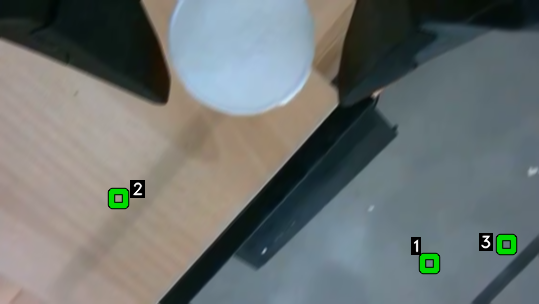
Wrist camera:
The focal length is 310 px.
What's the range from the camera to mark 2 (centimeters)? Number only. 16.2
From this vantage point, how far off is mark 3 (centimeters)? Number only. 134.9
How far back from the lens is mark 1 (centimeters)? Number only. 133.7
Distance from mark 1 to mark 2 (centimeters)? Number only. 148.5
